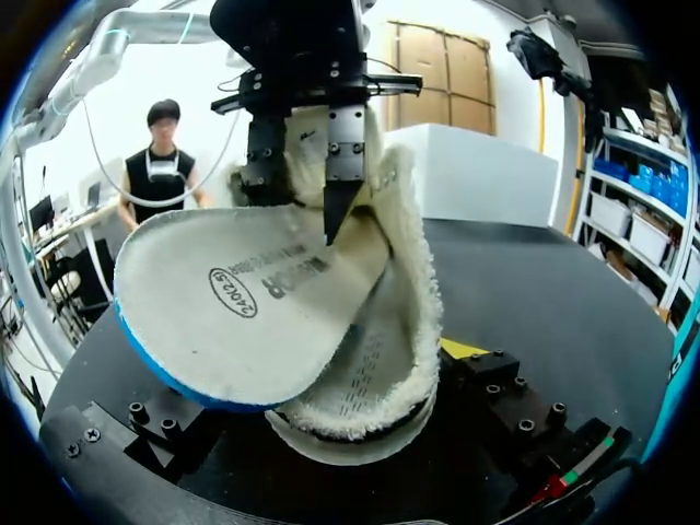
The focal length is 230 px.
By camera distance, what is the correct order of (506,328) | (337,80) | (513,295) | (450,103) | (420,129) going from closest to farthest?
1. (337,80)
2. (506,328)
3. (513,295)
4. (420,129)
5. (450,103)

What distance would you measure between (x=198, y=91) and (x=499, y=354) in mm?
1989

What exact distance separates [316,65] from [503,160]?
0.327m

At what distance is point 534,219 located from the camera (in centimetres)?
33.1

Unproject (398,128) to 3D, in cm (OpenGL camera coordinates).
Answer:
(29.7, 79.4, -122.4)

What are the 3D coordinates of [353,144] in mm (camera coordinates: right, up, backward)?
(2, 61, -114)

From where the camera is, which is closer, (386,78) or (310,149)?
(386,78)

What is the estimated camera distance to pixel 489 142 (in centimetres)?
27.2

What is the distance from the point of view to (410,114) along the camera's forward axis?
1.182 m

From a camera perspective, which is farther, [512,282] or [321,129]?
[512,282]

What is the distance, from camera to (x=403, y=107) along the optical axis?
3.819 feet

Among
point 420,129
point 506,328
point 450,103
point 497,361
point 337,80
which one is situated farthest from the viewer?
point 450,103

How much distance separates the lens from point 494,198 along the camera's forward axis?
31.6cm

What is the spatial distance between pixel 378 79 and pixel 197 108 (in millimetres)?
1830

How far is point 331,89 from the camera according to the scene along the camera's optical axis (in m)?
0.102

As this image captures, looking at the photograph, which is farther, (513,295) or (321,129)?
(513,295)

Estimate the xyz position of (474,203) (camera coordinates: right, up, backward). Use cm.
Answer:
(19.7, 8.8, -32.2)

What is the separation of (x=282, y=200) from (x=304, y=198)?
15 millimetres

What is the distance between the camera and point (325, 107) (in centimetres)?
12.4

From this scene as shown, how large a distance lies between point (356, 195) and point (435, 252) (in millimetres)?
146

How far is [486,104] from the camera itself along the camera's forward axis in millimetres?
1125

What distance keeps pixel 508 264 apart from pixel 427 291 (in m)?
0.191

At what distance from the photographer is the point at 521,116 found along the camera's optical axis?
1072mm
